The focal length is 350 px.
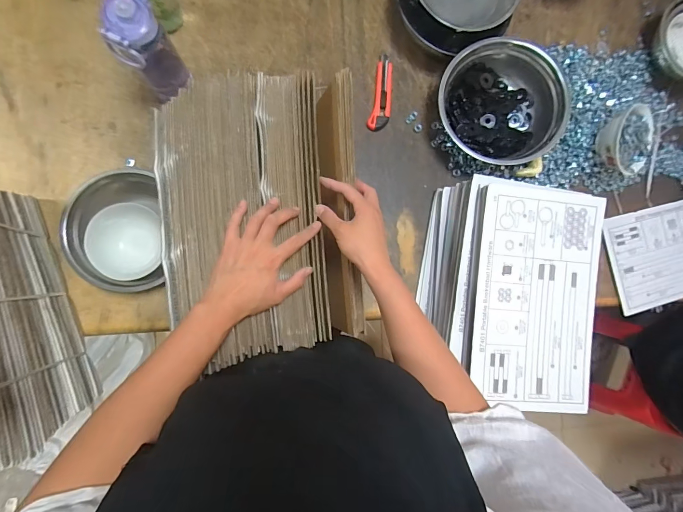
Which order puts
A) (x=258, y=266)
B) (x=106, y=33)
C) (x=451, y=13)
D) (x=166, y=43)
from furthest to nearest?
(x=451, y=13) → (x=166, y=43) → (x=106, y=33) → (x=258, y=266)

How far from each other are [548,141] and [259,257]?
61.9cm

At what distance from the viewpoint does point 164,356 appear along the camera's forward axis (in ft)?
1.214

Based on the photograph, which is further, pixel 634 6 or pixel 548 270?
pixel 634 6

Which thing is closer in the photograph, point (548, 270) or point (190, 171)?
point (190, 171)

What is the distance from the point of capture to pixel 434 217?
0.727 meters

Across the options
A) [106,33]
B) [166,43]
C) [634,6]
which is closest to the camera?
[106,33]

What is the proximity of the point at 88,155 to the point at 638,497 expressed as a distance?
245.9 cm

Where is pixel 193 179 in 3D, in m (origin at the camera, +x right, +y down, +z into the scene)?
(-0.197, -0.102, 0.462)

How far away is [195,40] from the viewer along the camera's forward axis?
0.692 metres

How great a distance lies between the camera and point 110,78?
67.4 centimetres

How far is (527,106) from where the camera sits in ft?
2.393

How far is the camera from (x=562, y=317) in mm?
609

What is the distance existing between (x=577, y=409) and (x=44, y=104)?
44.37 inches

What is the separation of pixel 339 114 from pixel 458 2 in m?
0.455

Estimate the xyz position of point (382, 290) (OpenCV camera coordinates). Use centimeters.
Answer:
(4.9, 4.1, 41.6)

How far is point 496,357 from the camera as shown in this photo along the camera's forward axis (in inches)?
23.45

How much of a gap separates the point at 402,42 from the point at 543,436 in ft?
2.527

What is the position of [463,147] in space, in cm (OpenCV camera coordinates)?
(24.8, -22.0, 69.4)

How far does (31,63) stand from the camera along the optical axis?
2.170 ft

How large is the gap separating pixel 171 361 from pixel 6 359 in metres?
0.296

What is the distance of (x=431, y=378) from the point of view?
1.241 feet
